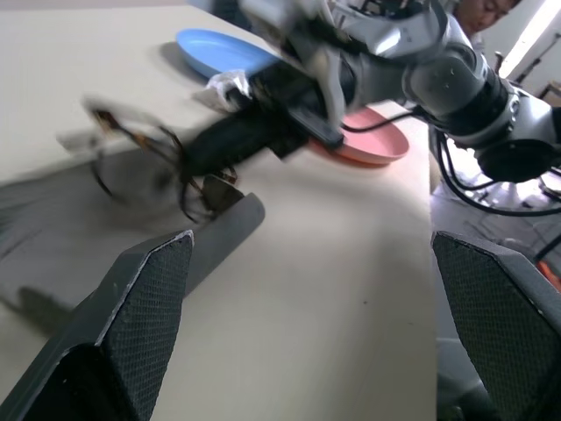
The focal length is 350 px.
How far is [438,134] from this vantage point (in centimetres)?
34.3

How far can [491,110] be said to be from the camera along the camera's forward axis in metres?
0.291

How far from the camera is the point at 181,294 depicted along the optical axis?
9.3 cm

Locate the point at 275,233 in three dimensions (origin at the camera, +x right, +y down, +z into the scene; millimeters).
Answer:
(-5, 19, 292)

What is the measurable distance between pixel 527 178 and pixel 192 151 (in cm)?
31.1

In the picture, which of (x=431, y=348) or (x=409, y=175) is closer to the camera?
(x=431, y=348)

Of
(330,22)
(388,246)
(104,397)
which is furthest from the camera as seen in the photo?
(388,246)

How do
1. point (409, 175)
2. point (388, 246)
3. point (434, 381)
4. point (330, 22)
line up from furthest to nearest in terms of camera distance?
point (409, 175), point (388, 246), point (434, 381), point (330, 22)

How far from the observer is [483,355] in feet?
0.247

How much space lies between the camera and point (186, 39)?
1.735ft

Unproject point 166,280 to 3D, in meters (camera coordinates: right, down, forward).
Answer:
(-0.028, 0.017, 0.083)

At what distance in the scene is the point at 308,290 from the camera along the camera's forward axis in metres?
0.259

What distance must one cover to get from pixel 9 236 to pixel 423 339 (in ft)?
0.949

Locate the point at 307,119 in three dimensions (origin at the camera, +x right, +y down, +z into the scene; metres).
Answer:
(0.016, -0.058, 0.220)

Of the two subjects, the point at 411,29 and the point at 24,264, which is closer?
the point at 24,264

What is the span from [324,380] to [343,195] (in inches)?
8.45

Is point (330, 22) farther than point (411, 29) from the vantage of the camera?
No

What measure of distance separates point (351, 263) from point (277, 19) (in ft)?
0.652

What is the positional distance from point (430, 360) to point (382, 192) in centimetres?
21.6

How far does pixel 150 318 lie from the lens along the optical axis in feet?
0.236

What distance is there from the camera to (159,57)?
492mm

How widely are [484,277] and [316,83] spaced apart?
0.559ft

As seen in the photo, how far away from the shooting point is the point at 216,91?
0.422 metres
